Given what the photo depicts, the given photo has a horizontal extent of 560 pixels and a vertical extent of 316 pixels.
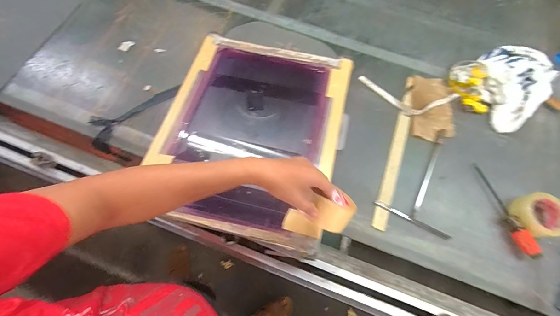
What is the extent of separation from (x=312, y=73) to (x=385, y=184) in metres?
0.358

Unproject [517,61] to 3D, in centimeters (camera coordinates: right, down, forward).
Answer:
(67.4, -27.5, 77.1)

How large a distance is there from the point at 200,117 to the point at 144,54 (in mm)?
315

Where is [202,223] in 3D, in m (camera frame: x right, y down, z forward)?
(-0.169, 0.142, 0.593)

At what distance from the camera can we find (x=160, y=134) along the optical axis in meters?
0.693

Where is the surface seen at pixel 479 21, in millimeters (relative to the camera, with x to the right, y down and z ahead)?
(627, -426, 850)

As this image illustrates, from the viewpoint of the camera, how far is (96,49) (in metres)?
0.833

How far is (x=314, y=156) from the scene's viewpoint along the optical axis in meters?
0.660

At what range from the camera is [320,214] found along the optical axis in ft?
1.540

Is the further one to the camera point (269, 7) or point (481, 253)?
point (269, 7)

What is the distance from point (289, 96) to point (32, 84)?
2.328 ft

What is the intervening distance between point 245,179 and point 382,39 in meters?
0.732

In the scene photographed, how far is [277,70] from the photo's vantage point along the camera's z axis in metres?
0.755

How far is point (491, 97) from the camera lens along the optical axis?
77.2 cm

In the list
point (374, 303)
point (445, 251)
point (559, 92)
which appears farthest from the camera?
point (559, 92)

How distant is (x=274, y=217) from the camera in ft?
1.936

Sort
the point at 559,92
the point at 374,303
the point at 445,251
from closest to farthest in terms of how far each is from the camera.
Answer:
1. the point at 374,303
2. the point at 445,251
3. the point at 559,92

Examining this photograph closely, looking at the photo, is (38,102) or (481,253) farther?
(38,102)

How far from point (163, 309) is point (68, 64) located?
2.613 ft

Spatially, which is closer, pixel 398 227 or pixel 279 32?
pixel 398 227

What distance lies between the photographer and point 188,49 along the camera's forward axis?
81.7 cm

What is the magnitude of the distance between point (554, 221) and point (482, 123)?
286 mm

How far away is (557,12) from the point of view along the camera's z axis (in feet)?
2.934
